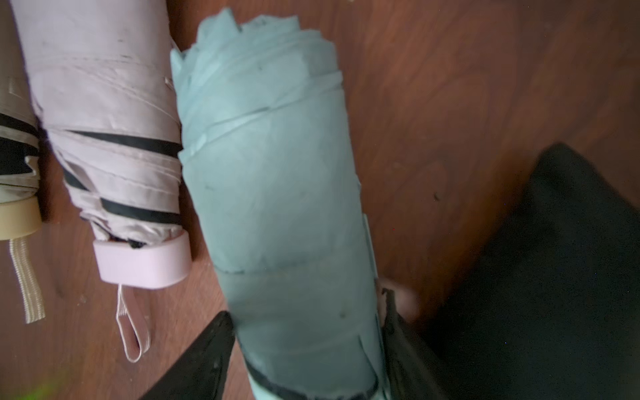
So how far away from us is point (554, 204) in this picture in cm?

7.7

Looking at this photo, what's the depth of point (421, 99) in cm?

9.9

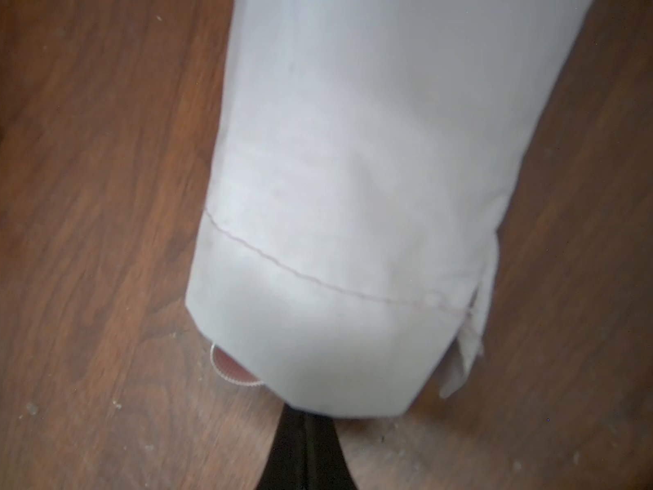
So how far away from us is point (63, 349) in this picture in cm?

10.9

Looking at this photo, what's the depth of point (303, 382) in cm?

9.2

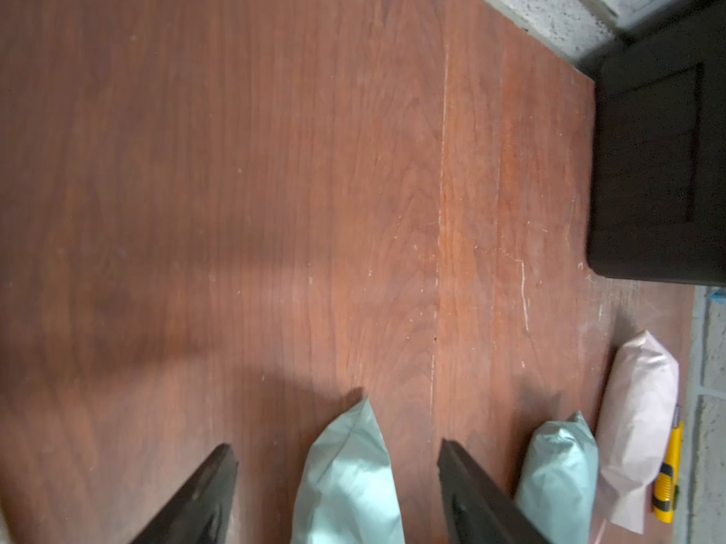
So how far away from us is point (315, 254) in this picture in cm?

14.5

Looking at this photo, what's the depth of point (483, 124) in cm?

21.3

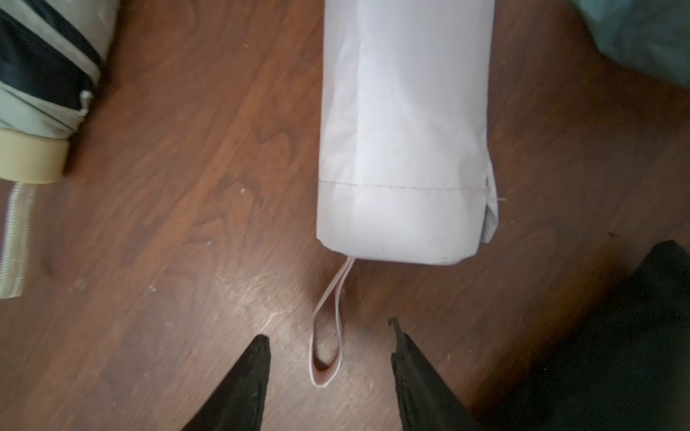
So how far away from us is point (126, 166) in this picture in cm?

13.8

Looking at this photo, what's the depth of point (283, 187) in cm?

12.8

